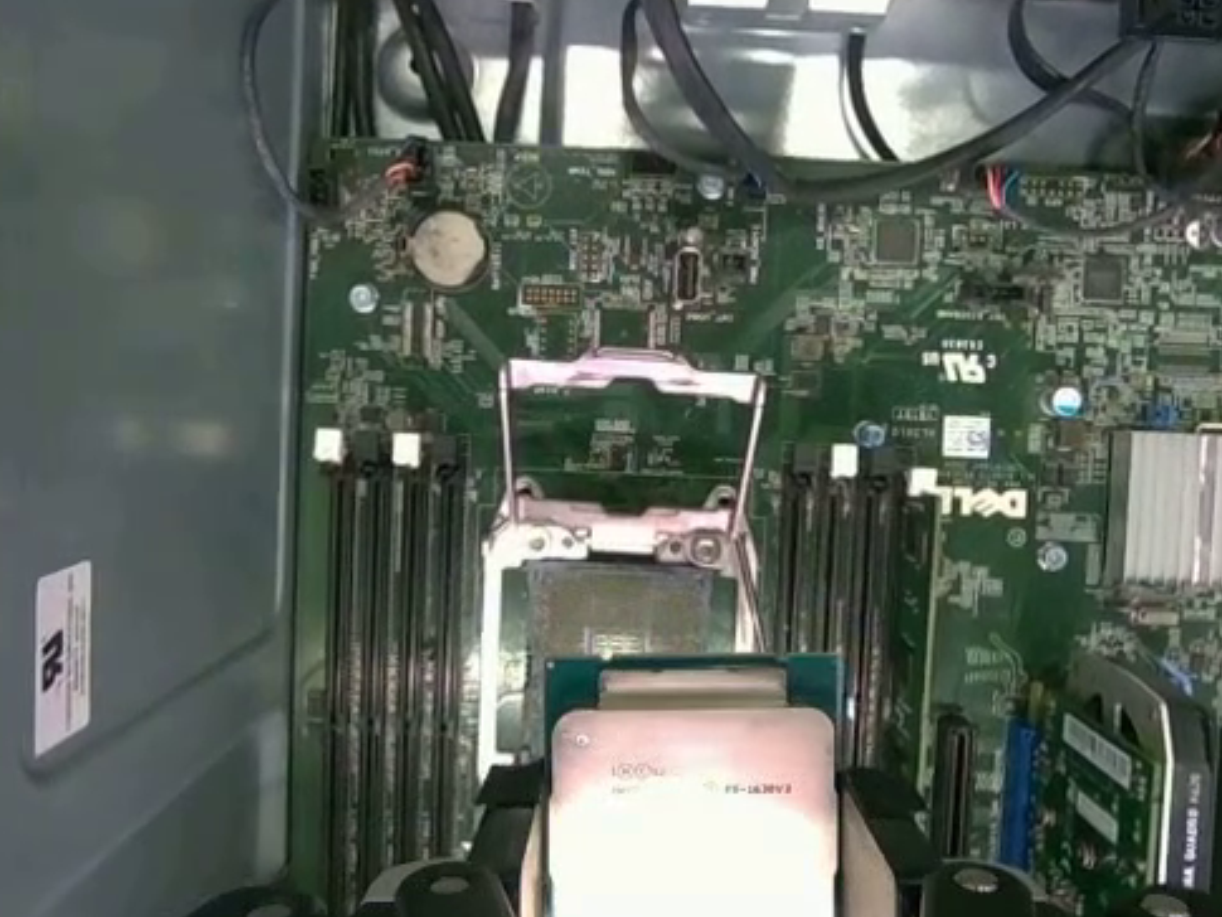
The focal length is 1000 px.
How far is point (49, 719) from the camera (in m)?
0.169
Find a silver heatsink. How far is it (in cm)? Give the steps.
Position in the image: (1200, 500)
Edge pixels: (1197, 588), (1201, 434)
Size in pixels = √((1201 - 1197)² + (588 - 434)²) = 154 px
Physical size ≈ 4.3 cm
Distance = focal length · physical size / size in pixels = 1000 · 4.3 / 154 = 27.9 cm
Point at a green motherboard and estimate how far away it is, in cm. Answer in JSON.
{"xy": [953, 361], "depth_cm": 28.2}
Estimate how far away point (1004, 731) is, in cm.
28.6
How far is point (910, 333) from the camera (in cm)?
28.2
